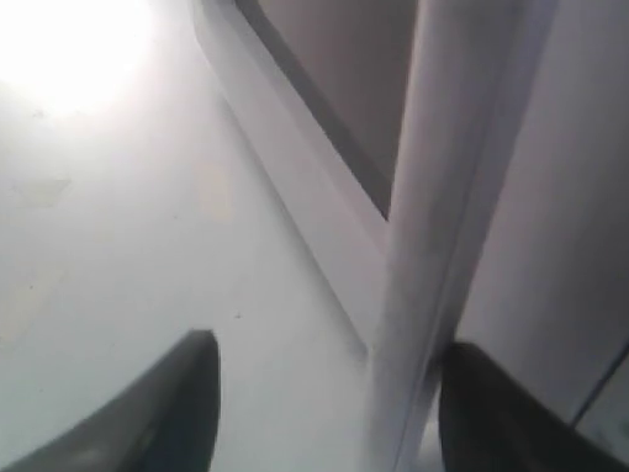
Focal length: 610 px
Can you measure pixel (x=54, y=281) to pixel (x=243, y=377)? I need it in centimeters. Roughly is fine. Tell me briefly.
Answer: The distance separating pixel (x=54, y=281) and pixel (x=243, y=377) is roughly 11 cm.
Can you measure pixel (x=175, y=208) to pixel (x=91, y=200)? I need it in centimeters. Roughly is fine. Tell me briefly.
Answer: The distance separating pixel (x=175, y=208) and pixel (x=91, y=200) is roughly 5 cm.
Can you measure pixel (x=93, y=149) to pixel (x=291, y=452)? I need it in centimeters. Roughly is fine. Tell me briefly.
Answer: The distance separating pixel (x=93, y=149) and pixel (x=291, y=452) is roughly 22 cm.
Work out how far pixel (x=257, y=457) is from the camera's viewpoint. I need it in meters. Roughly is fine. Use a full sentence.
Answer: The estimated depth of pixel (x=257, y=457) from the camera is 0.24 m.
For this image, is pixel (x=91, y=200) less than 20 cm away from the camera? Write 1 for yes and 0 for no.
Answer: 0
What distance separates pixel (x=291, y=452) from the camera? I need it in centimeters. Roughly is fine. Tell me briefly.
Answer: Measured from the camera, pixel (x=291, y=452) is 24 cm away.
